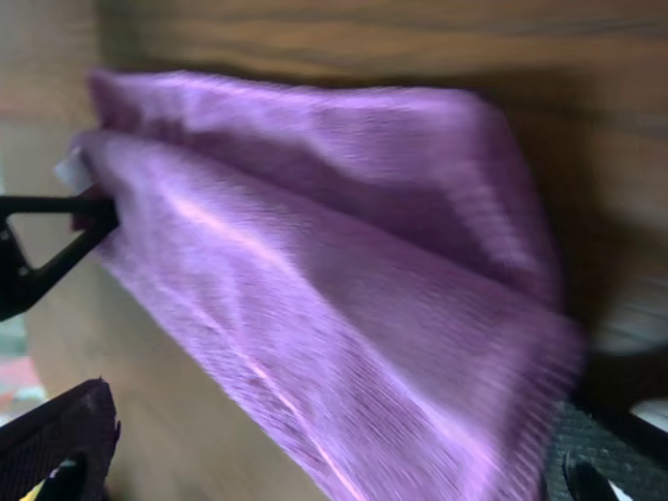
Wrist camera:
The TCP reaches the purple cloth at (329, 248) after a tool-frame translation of 0.1 inches to the right, 0.9 inches up and 1.4 inches forward.
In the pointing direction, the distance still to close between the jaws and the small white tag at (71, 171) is 8.2 inches.
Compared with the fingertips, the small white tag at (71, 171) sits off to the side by 6.3 inches to the left.
